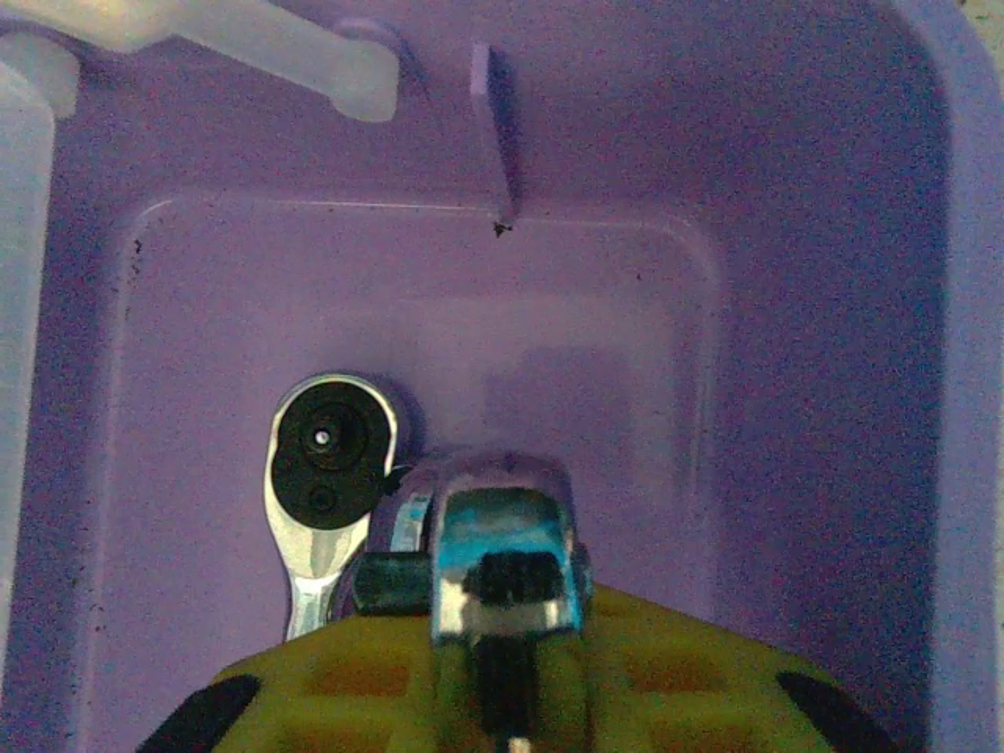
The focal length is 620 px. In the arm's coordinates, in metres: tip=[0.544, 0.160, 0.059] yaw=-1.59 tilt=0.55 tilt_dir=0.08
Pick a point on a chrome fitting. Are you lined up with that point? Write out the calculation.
Chrome fitting: pixel (494, 535)
Spot straight below the gripper: (513, 610)
Error right in the image ≈ 0.001 m
Error up in the image ≈ 0.017 m
Image right, in the arm's axes = (cos(yaw), sin(yaw)) = (cos(-1.59), sin(-1.59)) = (-0.019, -1.000)
Image up, in the arm's axes = (-sin(yaw), cos(yaw)) = (1.000, -0.019)
Move = error right × image right + error up × image up = 0.001 × (-0.019, -1.000) + 0.017 × (1.000, -0.019) = (0.017, -0.001) m
Target = tip + move = (0.544, 0.160) + (0.017, -0.001) = (0.561, 0.159) m
Distance to move = √(0.017² + (-0.001)²) = 0.017 m
Lined up (within 0.02 m)? 0.017 < 0.02, so yes
